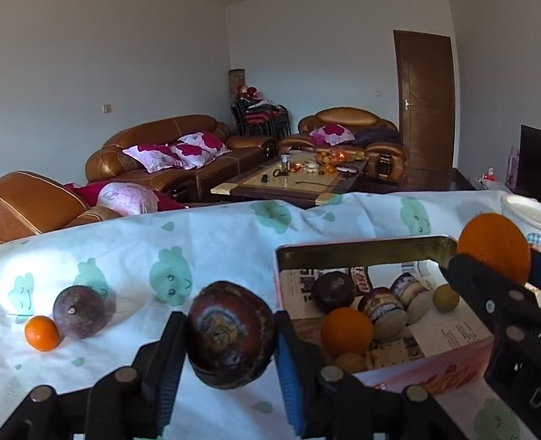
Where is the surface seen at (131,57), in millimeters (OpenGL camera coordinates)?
(-1421, 1819, -2532)

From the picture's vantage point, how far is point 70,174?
2.097 metres

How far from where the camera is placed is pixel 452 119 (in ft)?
11.702

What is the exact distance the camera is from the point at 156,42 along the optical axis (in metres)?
2.813

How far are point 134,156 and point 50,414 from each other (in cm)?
252.6

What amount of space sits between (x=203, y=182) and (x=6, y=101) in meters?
1.838

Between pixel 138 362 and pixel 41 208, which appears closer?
pixel 138 362

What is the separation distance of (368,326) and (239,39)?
4983 millimetres

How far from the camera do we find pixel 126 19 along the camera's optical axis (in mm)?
2343

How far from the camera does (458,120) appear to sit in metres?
3.532

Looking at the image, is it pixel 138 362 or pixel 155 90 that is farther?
pixel 155 90

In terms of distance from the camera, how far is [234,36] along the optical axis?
161.12 inches

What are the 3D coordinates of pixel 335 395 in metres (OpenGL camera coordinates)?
(0.019, -0.045, -0.065)

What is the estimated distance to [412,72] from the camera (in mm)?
3531

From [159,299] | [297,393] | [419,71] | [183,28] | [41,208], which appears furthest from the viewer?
[419,71]

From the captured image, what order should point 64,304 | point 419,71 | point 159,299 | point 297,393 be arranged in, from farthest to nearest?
point 419,71, point 159,299, point 64,304, point 297,393

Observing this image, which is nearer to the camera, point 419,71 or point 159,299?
point 159,299

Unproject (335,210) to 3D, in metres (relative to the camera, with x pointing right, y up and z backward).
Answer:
(0.073, 0.011, -0.315)

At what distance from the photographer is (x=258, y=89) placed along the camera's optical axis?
14.254ft

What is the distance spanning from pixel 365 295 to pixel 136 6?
3.699 metres

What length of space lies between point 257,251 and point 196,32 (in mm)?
4299

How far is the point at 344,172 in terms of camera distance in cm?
195.5

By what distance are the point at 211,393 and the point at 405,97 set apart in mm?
4552
